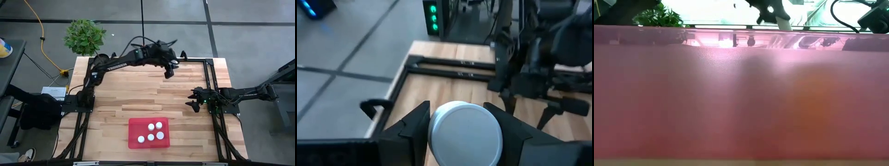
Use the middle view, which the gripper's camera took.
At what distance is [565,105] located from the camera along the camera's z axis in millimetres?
262

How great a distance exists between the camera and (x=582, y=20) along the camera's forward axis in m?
0.21

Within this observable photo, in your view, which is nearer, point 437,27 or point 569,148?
point 569,148

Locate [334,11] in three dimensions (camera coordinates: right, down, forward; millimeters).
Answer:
(-2049, -1350, 2724)

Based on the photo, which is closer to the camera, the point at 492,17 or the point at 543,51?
the point at 543,51

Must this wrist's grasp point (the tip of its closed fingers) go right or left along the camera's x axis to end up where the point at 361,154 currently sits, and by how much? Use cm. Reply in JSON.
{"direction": "left", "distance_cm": 3.0}

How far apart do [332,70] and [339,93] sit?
43.5 cm

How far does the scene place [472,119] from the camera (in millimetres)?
76

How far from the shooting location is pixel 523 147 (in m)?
0.06

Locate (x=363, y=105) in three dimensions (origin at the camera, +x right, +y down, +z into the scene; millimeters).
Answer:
(-239, 63, 434)

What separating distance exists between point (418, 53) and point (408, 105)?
22.7 centimetres

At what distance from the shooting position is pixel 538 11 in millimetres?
291

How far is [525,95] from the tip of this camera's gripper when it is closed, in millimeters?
213

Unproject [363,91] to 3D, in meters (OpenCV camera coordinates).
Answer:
(-0.872, 0.070, 1.571)

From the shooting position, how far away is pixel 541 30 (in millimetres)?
282

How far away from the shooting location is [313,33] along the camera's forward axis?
2306 millimetres

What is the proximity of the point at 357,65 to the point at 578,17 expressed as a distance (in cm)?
206.0

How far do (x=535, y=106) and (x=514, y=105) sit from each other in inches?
5.00

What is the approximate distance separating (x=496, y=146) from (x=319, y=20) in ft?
11.39

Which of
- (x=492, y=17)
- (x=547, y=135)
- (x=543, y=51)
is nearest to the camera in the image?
(x=547, y=135)

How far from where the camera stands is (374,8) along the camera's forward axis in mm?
2739

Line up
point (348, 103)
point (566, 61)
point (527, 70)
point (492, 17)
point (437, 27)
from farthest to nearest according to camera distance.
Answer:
point (492, 17) → point (437, 27) → point (348, 103) → point (527, 70) → point (566, 61)

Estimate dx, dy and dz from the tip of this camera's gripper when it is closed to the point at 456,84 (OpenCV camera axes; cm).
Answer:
(2.9, -1.8, 39.4)

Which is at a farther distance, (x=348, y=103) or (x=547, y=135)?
(x=348, y=103)

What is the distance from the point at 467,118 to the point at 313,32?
3.17m

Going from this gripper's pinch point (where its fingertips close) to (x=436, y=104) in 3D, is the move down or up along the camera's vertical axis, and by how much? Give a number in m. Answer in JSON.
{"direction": "down", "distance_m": 0.042}

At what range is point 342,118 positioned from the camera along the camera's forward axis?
4.538 feet
